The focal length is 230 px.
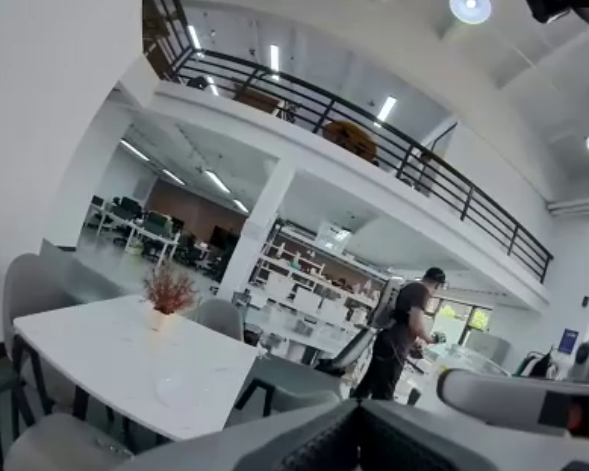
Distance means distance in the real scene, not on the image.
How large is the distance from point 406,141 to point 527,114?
266.6cm

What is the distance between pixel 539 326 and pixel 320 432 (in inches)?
190.66

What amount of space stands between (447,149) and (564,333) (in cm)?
371.9

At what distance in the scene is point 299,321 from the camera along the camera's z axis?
3.02 metres

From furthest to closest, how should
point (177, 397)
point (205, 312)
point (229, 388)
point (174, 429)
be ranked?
point (205, 312)
point (229, 388)
point (177, 397)
point (174, 429)

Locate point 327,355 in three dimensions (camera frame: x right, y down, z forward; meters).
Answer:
(0.419, 1.700, 2.936)

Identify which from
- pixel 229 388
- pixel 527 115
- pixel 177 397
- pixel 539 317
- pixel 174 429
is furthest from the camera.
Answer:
pixel 527 115

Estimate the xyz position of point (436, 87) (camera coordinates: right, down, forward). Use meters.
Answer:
(2.220, -2.697, 3.200)

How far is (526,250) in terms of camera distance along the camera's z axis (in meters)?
2.78

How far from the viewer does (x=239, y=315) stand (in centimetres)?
144.7

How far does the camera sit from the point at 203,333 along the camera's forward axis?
3.189 feet

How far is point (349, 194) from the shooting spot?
2.95m

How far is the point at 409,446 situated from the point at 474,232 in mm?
3628

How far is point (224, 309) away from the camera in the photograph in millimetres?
1464

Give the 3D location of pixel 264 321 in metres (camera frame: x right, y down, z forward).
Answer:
(-0.449, 1.160, 3.027)

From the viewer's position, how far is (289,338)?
291.8 cm

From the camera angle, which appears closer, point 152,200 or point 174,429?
point 174,429

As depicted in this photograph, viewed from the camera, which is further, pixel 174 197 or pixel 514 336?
pixel 174 197

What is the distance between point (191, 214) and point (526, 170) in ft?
24.45

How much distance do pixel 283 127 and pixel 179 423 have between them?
3163 millimetres

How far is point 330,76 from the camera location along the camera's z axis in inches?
162.52

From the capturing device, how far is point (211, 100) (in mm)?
3120
